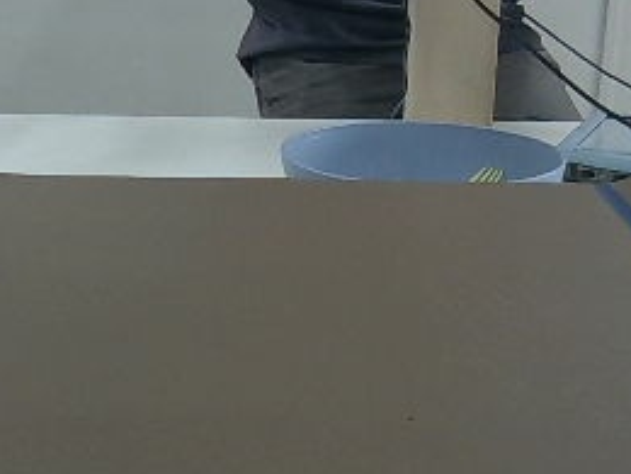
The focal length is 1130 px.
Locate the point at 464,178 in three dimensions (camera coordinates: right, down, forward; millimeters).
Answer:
(113, -44, 861)

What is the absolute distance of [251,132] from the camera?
1.282m

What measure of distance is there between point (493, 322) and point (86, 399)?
17.5cm

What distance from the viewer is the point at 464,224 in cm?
60.3

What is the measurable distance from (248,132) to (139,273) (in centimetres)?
77.1

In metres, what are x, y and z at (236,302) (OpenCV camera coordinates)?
(-0.034, 0.028, 0.487)

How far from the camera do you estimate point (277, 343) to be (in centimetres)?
44.4

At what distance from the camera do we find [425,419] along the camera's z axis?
385 millimetres

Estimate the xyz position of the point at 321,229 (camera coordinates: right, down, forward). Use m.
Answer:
(0.003, -0.004, 0.589)

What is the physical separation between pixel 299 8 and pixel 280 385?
1.266 m

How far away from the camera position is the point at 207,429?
1.232 feet

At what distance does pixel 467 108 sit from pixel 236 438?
0.940 m

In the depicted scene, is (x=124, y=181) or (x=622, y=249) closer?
(x=622, y=249)

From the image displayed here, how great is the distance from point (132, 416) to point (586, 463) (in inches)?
5.95

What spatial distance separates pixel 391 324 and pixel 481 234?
14.0 cm

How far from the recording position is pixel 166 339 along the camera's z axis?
0.448m

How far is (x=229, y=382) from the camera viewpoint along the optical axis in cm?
40.9

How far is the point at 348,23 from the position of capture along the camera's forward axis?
1592 mm

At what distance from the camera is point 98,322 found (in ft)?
1.518
